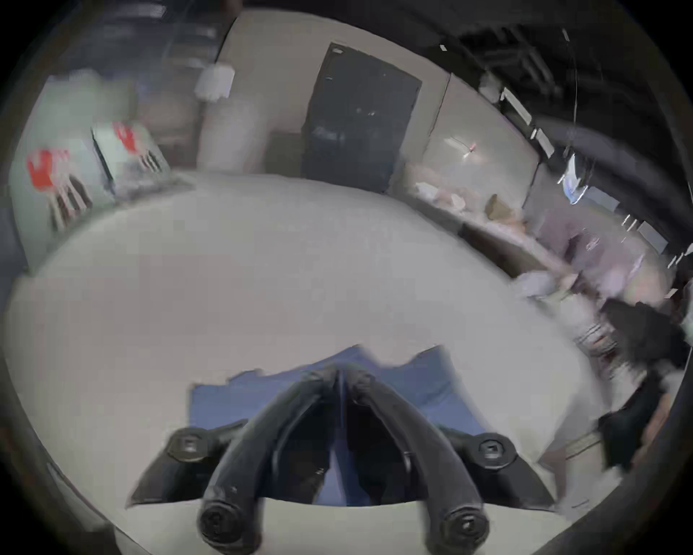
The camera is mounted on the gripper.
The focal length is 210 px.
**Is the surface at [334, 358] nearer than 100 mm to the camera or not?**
Nope

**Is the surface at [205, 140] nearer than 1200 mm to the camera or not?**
Nope

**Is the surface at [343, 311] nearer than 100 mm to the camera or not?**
Nope

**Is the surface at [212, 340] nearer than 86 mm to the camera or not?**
Nope

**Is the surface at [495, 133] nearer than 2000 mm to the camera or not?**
Nope

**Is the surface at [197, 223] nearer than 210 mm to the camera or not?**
Nope

